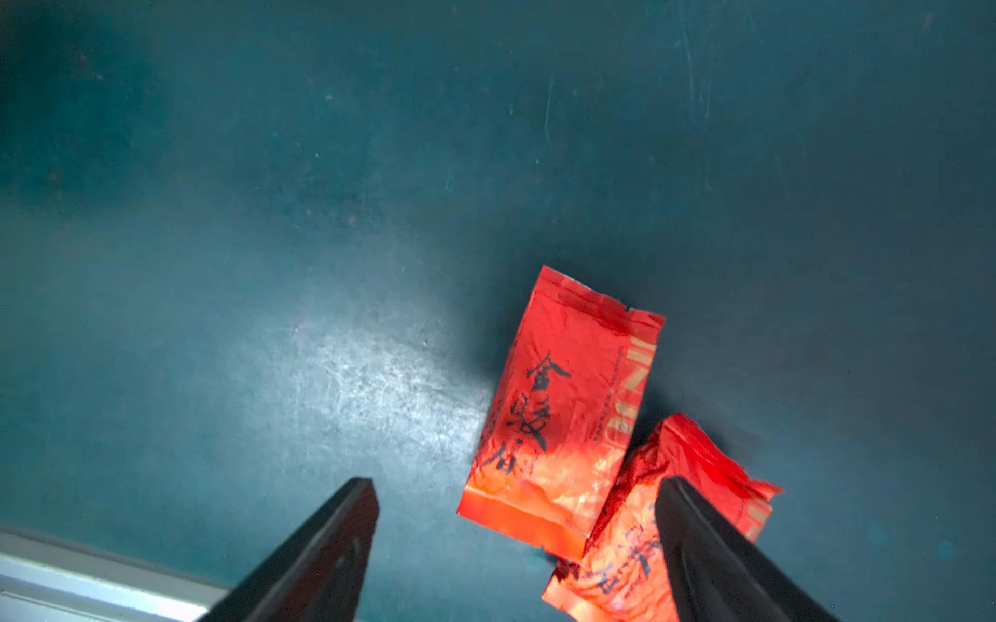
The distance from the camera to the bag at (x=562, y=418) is 13.5 centimetres.
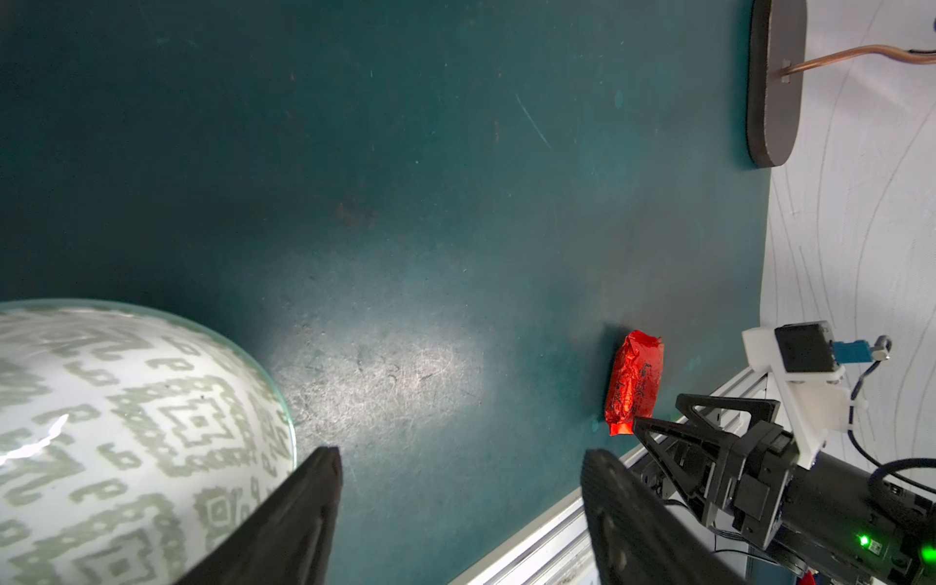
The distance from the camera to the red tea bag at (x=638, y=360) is 29.7 centimetres.
